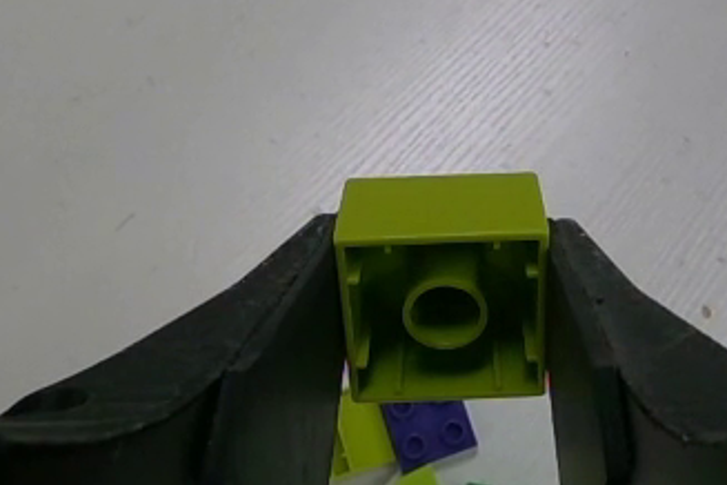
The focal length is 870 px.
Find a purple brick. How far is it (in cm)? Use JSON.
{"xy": [430, 430], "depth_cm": 33.9}
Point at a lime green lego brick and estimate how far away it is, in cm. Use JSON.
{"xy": [439, 252], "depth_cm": 13.7}
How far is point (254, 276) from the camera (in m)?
0.11
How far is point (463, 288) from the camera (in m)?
0.13
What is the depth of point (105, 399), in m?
0.07
